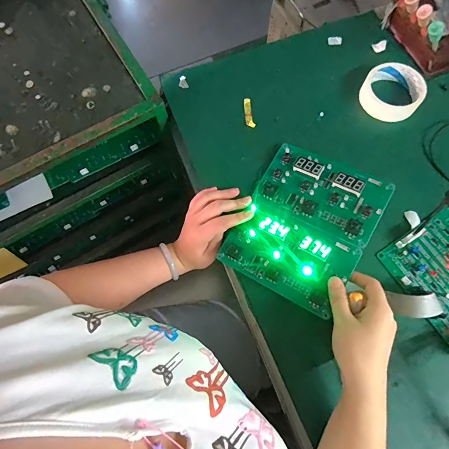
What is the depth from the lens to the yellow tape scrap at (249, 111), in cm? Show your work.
Edges: (245, 98), (251, 128)
Physical span across the line of sight ≈ 5.0 cm
Apparent span = √((251 − 245)² + (128 − 98)²) = 31 px
Focal length ≈ 320 px
Depth = focal length × physical span / apparent span = 320 × 5.0 / 31 = 51.6 cm
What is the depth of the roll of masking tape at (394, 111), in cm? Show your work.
Edges: (359, 92), (427, 92)
Physical span across the line of sight ≈ 10.7 cm
Apparent span = 427 − 359 = 68 px
Depth = focal length × physical span / apparent span = 320 × 10.7 / 68 = 50.4 cm
